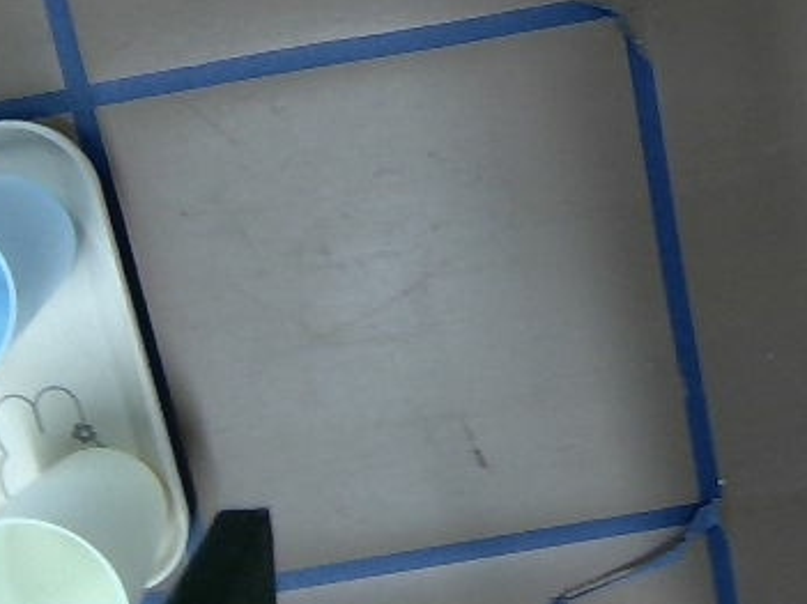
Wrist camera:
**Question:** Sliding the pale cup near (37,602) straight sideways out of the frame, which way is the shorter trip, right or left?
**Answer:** Left

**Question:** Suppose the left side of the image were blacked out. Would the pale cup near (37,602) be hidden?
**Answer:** Yes

